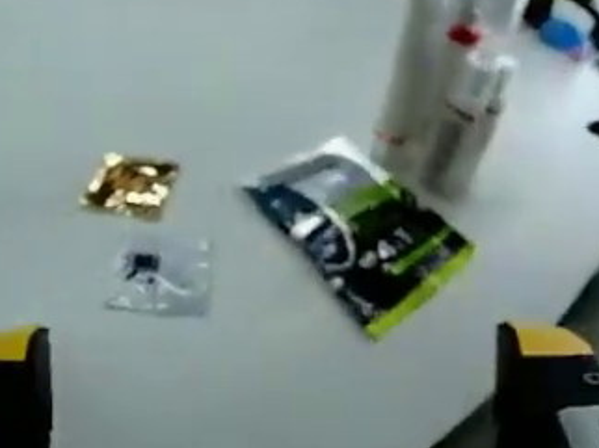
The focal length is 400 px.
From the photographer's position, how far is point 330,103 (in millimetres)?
401

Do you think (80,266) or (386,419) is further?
(80,266)

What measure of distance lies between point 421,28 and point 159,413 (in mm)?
289

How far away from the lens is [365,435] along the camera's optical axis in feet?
0.630

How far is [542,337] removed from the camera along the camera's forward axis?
0.277 feet

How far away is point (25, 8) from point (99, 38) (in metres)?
0.281

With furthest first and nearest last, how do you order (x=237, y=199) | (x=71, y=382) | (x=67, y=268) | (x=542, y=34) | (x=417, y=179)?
(x=542, y=34), (x=417, y=179), (x=237, y=199), (x=67, y=268), (x=71, y=382)

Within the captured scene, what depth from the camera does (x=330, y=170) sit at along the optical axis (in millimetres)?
327

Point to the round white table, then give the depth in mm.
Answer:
(240, 21), 533 mm

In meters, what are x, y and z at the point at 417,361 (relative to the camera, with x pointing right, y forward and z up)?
(0.073, 0.226, -0.086)

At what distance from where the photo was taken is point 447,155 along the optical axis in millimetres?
296

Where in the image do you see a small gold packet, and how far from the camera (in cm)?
(133, 184), 28.5 cm

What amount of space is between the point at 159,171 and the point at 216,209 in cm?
6.1

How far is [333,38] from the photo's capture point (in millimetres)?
530

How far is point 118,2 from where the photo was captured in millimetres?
555

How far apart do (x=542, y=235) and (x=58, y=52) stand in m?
0.597

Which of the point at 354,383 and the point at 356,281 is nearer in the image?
the point at 354,383

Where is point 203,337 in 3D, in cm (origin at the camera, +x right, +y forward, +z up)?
(-5.4, 21.8, -6.7)

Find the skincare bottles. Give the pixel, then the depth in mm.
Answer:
(451, 105), 271 mm

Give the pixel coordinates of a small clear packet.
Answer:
(160, 276)

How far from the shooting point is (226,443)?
0.590 ft
